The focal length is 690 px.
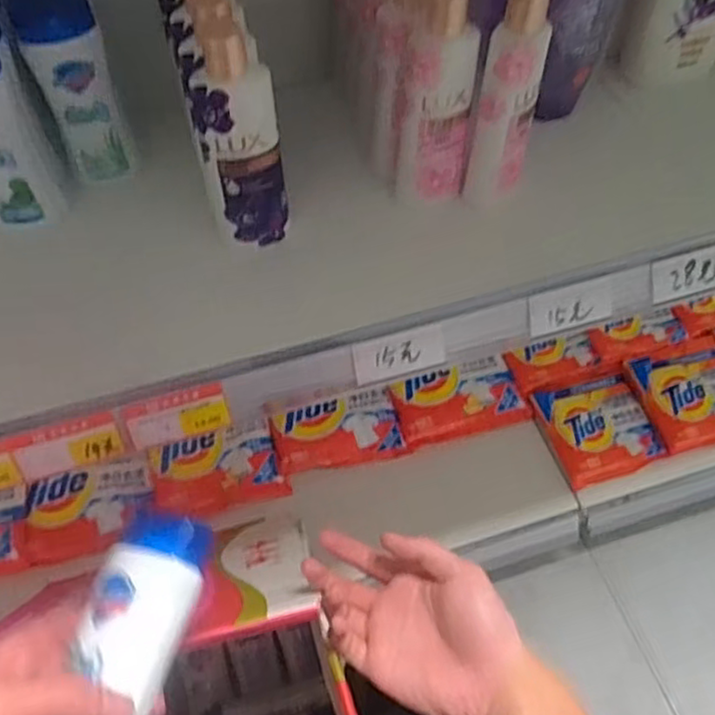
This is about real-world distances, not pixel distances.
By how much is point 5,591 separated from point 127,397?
58.4cm

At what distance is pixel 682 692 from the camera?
1.01 metres

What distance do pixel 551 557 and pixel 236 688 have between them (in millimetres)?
537

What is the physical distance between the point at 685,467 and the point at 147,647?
3.067 ft

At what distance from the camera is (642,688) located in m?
1.00

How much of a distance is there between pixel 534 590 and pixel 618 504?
20.2 centimetres

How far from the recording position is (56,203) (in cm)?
57.5

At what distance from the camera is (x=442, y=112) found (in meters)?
0.51

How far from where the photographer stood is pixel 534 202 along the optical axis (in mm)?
900

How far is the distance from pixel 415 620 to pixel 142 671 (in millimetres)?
190

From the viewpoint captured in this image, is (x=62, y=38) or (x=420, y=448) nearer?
(x=62, y=38)

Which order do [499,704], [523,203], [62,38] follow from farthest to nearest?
[523,203], [62,38], [499,704]

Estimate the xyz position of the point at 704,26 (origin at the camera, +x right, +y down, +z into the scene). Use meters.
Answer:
(0.325, -0.310, 0.642)

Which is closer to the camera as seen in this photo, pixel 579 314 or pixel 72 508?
pixel 579 314

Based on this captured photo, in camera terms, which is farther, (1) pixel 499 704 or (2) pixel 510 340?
(2) pixel 510 340

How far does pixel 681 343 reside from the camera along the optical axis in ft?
3.75

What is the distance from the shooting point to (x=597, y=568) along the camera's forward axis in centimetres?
107.6

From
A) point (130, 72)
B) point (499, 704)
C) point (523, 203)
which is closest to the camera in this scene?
point (499, 704)

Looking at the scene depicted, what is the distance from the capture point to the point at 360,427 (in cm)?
101.9

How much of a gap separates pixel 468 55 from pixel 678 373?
783mm

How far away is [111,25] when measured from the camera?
1.976 ft

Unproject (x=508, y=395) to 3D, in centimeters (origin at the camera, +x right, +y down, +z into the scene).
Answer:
(23.7, 5.9, 107.8)

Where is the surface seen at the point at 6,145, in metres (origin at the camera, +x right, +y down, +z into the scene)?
(-0.256, -0.155, 0.498)
